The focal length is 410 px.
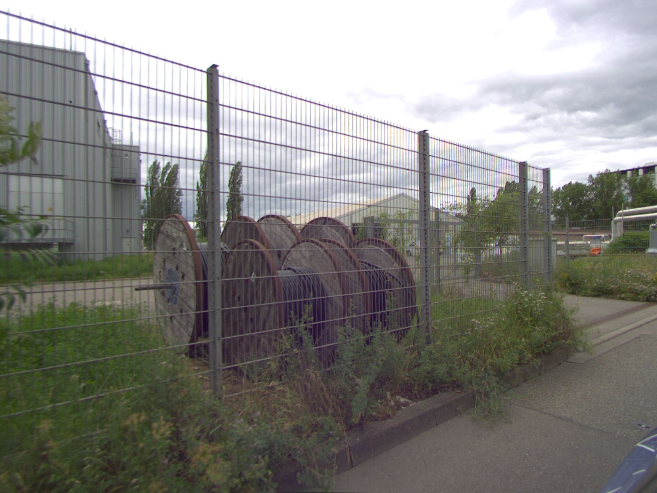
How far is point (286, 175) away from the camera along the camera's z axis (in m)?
3.31

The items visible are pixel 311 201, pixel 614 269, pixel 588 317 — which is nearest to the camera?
pixel 311 201

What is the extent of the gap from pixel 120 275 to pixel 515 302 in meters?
5.02

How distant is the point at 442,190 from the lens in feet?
15.5

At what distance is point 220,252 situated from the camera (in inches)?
115

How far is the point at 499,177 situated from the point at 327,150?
317 cm

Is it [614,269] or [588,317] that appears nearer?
[588,317]

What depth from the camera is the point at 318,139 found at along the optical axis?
11.2ft

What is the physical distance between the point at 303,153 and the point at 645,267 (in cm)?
1297

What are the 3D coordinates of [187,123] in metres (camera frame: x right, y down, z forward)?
(-0.94, -0.79, 2.71)

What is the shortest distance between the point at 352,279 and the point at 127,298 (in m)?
5.12

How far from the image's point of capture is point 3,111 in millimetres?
1761

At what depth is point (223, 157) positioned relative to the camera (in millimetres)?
2847

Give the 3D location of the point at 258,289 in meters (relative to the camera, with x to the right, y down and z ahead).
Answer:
(-0.69, 0.40, 3.98)

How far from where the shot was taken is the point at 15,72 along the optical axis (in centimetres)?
214

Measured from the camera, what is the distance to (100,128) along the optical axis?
2320 millimetres

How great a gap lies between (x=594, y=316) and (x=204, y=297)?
7.59 meters

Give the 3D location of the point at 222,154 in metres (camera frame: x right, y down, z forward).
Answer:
(-0.73, -0.61, 2.81)

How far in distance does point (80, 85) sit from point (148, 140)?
0.43 meters

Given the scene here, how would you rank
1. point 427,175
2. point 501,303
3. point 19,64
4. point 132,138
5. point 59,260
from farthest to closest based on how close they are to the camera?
point 59,260, point 501,303, point 427,175, point 132,138, point 19,64

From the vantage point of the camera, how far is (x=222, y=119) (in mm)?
2817

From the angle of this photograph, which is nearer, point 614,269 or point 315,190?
point 315,190

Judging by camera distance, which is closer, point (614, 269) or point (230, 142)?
point (230, 142)
